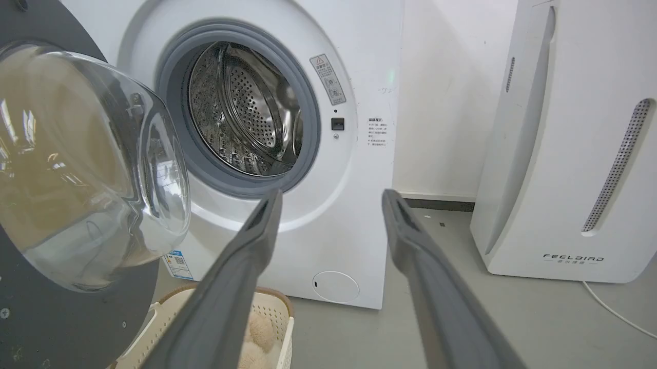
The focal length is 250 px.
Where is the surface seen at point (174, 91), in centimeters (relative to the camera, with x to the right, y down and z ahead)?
(-30.6, -17.9, 49.6)

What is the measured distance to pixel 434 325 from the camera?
6.0cm

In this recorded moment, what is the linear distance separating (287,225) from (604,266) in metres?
0.817

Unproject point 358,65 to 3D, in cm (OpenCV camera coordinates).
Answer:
(4.5, -17.2, 37.1)

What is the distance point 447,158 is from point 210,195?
0.791 meters

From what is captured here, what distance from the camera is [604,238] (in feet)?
1.874

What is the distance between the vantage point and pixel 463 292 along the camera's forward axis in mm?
65

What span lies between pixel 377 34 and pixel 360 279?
1.591ft

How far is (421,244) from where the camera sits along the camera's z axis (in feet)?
0.260

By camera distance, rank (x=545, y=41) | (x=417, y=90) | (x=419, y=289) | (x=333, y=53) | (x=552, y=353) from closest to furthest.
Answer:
(x=419, y=289) < (x=333, y=53) < (x=545, y=41) < (x=552, y=353) < (x=417, y=90)

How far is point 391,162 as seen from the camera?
42.8cm

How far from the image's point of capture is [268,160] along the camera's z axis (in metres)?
0.910

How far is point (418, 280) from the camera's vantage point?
2.89 inches

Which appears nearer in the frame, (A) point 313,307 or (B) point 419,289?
(B) point 419,289

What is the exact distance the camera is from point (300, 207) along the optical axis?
534 millimetres

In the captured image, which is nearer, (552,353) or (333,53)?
(333,53)

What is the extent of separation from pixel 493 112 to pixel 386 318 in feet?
2.355

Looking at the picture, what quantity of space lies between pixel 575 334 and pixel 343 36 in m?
0.808

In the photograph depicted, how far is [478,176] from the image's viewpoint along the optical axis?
916 millimetres

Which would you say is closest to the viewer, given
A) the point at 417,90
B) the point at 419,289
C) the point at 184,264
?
the point at 419,289

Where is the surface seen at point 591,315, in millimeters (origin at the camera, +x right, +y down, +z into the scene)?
(646, 331, 578)

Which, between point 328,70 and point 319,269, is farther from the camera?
point 319,269

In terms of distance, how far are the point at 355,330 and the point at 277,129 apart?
0.649m
